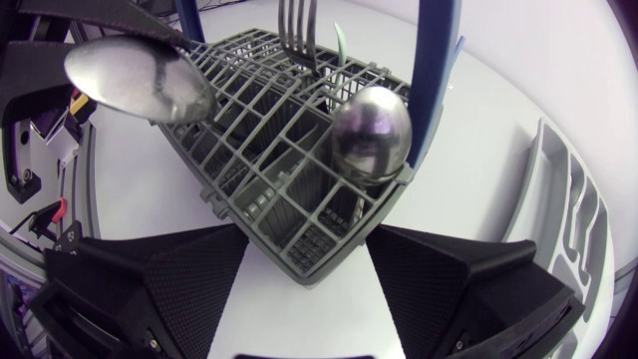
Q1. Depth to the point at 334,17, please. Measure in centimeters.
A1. around 55.0 centimeters

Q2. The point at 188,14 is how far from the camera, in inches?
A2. around 6.6 inches

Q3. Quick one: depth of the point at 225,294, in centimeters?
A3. around 8.1 centimeters

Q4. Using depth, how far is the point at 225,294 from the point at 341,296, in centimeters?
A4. around 13.0 centimeters

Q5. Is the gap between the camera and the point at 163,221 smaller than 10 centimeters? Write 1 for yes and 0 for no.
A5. 0

